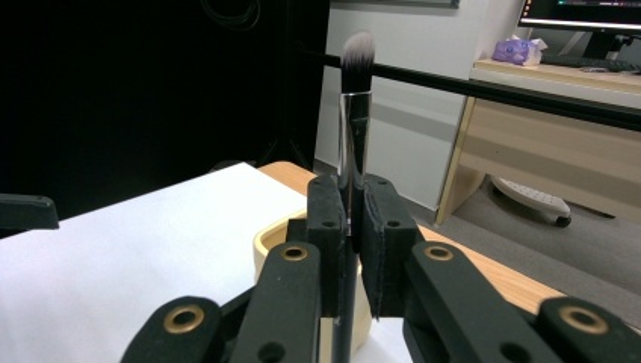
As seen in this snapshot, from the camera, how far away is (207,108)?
59.74 inches

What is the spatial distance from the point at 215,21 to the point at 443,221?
1.366 metres

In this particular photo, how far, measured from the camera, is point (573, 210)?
1721 millimetres

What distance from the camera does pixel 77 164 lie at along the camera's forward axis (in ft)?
3.962

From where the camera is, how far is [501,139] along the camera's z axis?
1.257m

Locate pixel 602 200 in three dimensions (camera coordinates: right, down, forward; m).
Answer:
(0.955, 0.066, 1.101)

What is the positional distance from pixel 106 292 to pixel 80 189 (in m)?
1.159

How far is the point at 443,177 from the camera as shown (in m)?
1.451

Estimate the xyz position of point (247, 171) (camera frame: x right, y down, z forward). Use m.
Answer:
(-0.129, -0.017, 0.583)

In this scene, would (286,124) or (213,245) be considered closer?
(213,245)

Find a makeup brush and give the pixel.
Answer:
[353,114]

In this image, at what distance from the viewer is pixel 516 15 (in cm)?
136.1

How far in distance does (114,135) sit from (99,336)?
1.198m

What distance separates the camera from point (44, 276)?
0.340m

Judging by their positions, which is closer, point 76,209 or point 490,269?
point 490,269

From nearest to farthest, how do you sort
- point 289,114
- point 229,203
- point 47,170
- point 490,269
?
1. point 490,269
2. point 229,203
3. point 47,170
4. point 289,114

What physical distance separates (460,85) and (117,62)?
1.184 meters

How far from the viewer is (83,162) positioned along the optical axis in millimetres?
1222
